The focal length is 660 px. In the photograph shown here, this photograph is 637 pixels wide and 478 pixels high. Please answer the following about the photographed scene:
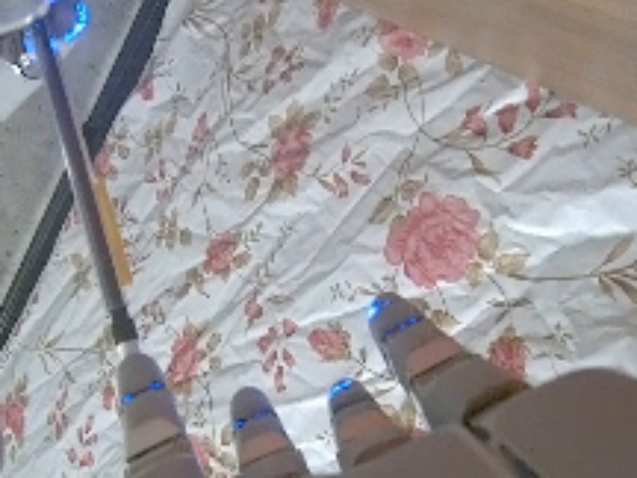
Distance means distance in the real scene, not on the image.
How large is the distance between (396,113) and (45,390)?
58.2 centimetres

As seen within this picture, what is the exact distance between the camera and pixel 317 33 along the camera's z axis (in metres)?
0.726

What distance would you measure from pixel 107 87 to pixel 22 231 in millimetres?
244

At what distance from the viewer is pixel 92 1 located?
918 millimetres

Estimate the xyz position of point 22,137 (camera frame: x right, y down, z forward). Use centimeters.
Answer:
(-42.7, -13.2, 92.8)

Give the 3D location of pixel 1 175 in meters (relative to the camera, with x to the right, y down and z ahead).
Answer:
(-0.461, -0.083, 0.931)

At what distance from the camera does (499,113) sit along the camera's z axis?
59.4cm

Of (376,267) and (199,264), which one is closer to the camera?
(376,267)

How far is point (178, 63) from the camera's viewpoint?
2.779 ft

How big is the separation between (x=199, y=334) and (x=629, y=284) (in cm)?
42.5

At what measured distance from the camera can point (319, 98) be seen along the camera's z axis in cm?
70.4

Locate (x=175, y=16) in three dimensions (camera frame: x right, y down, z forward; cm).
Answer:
(-18.9, -26.0, 87.4)

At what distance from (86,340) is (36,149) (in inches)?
11.30

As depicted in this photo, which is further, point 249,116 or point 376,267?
point 249,116

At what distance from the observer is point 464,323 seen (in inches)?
22.46

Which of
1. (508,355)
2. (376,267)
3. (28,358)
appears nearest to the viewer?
(508,355)

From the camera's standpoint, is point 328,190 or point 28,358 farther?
point 28,358

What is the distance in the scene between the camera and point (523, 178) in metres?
0.567

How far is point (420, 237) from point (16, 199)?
2.128 feet

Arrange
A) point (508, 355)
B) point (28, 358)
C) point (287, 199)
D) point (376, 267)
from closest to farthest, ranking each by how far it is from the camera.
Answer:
point (508, 355), point (376, 267), point (287, 199), point (28, 358)

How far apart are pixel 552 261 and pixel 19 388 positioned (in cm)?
74.4

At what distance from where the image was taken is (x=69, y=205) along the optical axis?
942mm

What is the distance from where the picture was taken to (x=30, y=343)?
919 mm
